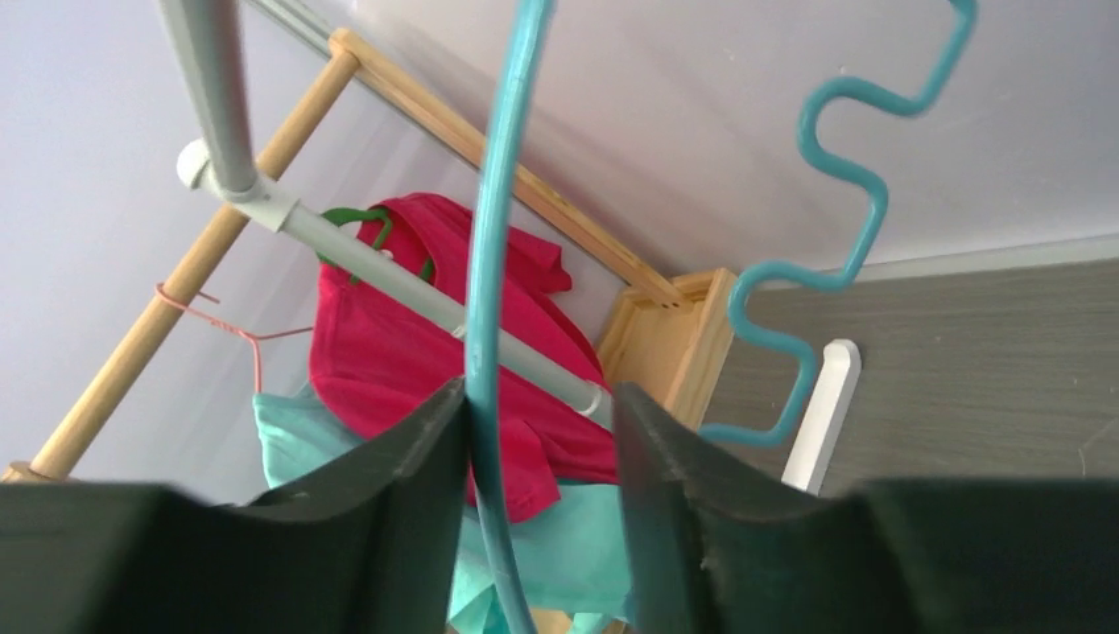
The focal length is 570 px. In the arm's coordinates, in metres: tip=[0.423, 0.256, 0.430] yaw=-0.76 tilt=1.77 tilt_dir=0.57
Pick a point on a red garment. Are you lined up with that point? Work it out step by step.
Red garment: pixel (385, 357)
Spot straight below the gripper: below the image
Offset right in the image ~ -0.265 m
Offset up in the image ~ 0.324 m
Image right, in the arm's axes = (cos(yaw), sin(yaw)) = (cos(-0.76), sin(-0.76)) = (0.725, -0.689)
Image up, in the arm's axes = (-sin(yaw), cos(yaw)) = (0.689, 0.725)
Move = offset right * image right + offset up * image up = -0.265 * (0.725, -0.689) + 0.324 * (0.689, 0.725) = (0.031, 0.417) m
New position = tip + move = (0.423, 0.256) + (0.031, 0.417) = (0.454, 0.673) m
Length of the move = sqrt(0.031**2 + 0.417**2) = 0.418 m
Lined up (within 0.02 m)? 0.418 >= 0.02, so no
